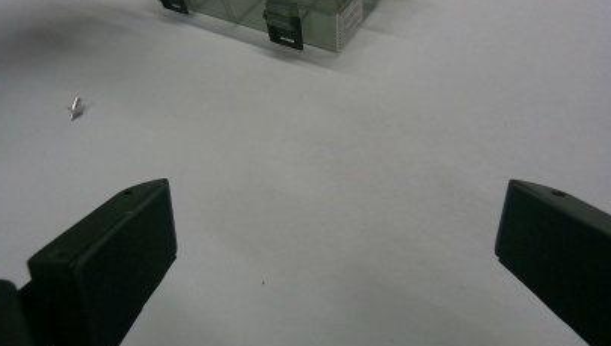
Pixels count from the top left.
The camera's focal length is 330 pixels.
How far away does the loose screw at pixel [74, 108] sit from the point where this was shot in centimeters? about 24.0cm
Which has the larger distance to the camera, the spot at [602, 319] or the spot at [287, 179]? the spot at [287, 179]
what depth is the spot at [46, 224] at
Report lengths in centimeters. about 19.6cm
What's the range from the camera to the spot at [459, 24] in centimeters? about 23.0cm
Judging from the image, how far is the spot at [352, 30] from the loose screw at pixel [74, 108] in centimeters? about 21.0cm
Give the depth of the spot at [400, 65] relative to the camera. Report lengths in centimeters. about 21.8cm
